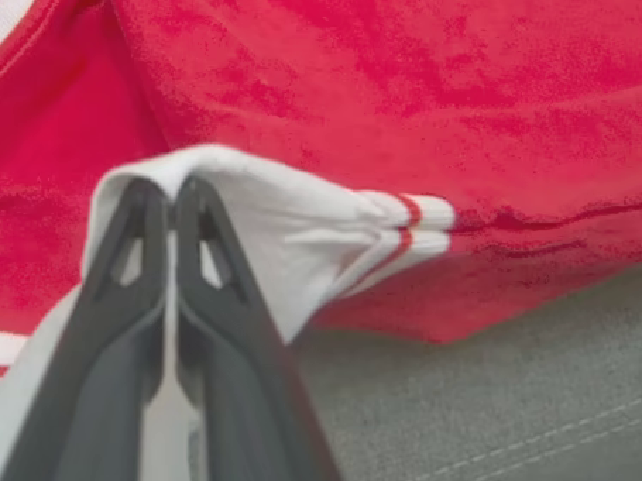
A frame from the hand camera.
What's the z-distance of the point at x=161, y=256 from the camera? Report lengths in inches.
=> about 3.5 in
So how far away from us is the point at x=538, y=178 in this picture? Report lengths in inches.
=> about 9.2 in
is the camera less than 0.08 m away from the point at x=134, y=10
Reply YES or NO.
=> NO
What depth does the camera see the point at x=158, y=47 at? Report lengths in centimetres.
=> about 19.7 cm
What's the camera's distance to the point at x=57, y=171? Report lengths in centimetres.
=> about 20.7 cm
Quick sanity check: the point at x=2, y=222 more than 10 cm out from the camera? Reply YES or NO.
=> YES
